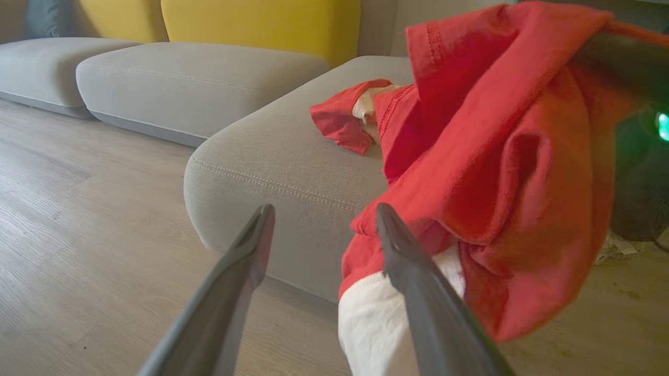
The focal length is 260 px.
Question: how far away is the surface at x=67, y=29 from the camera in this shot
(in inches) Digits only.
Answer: 60.4

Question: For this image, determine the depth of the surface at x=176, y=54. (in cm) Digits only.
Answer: 112.2

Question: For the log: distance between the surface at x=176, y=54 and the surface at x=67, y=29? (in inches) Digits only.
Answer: 45.4

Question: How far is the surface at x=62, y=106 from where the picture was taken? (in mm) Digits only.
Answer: 1236

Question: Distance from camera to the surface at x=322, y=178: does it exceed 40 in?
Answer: no

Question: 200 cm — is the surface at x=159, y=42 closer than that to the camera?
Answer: yes

